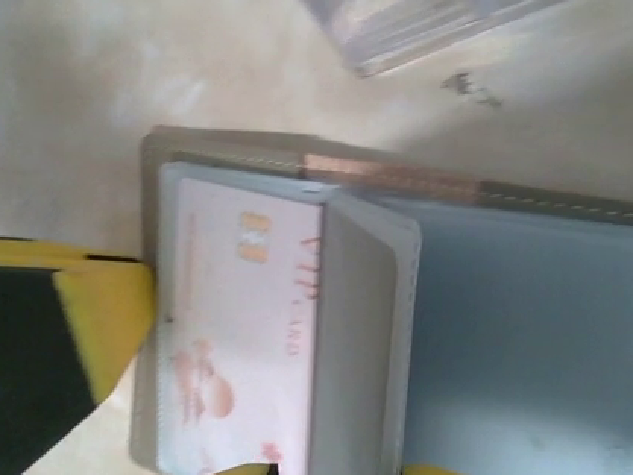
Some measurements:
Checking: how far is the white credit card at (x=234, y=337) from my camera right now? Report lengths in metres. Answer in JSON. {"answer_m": 0.155}
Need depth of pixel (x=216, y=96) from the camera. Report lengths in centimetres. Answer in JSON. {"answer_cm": 16.2}
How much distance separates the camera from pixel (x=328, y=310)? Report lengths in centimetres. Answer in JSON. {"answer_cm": 13.0}
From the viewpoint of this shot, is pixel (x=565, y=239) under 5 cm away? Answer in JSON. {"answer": false}
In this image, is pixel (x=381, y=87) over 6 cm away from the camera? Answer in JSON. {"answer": true}
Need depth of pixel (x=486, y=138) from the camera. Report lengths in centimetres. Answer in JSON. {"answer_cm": 12.3}
